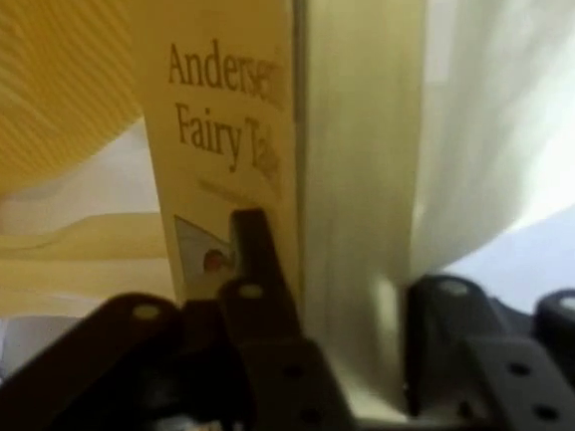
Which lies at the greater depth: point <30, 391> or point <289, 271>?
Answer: Point <289, 271>.
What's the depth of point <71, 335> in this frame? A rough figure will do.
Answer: 11 cm.
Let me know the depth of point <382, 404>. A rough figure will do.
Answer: 14 cm.
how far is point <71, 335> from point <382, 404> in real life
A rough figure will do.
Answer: 6 cm.
